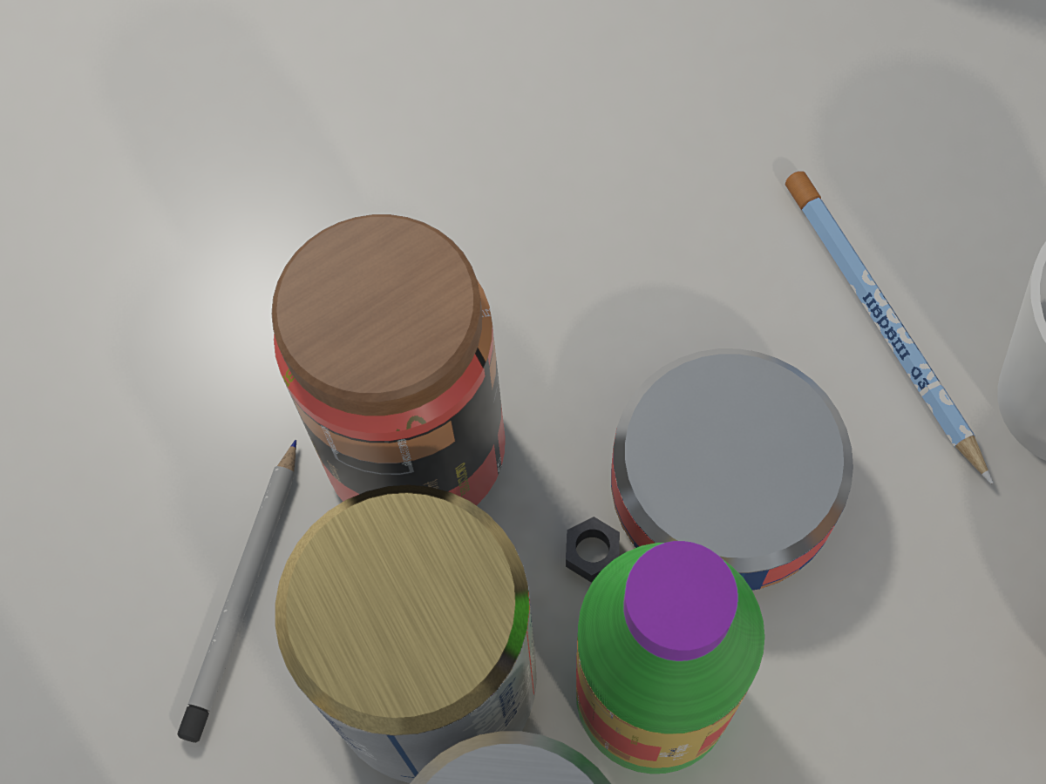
[request] Estimate the camera's range to the bottle at <665, 655>. Use inches.
[reply] 15.2 inches.
[request] What's the distance between the can at <733, 462> and the bottle at <665, 655> in inches?
[reply] 5.2 inches.
[request] Is the can at <733, 462> more than 40 inches from where the picture was taken? Write 1 for yes and 0 for no.
[reply] 0
[request] How far away from the viewer does the surface at <974, 640> sit in inches?
[reply] 20.2 inches.
[request] whether the surface at <315, 669> is farther from the viewer than the pencil at <886, 321>
Write 1 for yes and 0 for no.
[reply] 0
[request] So how far is the pen at <238, 599> from the pencil at <886, 321> in inches?
[reply] 10.5 inches.
[request] what is distance of the surface at <676, 574> to the camera
Use inches.
[reply] 15.2 inches.
[request] Range to the pen at <238, 599> in inches?
[reply] 20.4 inches.
